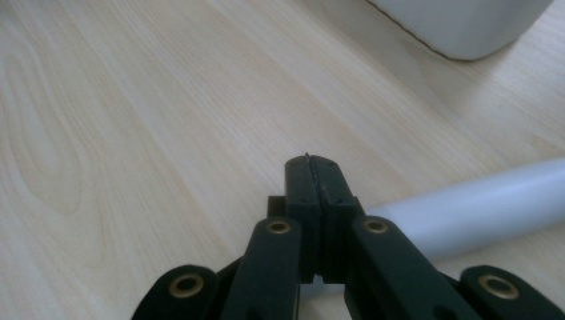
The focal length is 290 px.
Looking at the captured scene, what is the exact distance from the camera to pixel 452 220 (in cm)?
9.9

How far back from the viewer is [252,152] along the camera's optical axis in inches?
5.64

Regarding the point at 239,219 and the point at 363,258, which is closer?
the point at 363,258

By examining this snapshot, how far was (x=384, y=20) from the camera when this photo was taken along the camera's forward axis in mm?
184

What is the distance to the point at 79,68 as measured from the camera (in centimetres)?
17.3

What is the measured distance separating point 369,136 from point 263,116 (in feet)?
0.183

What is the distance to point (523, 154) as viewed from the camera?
0.457ft

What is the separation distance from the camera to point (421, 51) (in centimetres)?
17.2

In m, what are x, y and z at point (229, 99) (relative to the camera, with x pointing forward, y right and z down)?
(0.159, -0.029, -0.033)

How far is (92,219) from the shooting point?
13.0cm

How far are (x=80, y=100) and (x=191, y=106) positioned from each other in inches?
2.52

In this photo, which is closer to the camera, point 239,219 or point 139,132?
point 239,219

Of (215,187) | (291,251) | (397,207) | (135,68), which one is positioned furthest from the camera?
(135,68)

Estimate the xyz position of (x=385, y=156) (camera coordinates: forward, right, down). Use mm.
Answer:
(141, 50, -1)

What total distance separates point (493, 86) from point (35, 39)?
0.280m

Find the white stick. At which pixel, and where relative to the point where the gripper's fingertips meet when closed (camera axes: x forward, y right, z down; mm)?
(480,206), offset (4, 71, 12)

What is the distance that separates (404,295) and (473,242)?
0.073m

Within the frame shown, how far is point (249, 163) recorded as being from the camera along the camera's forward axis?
141 millimetres
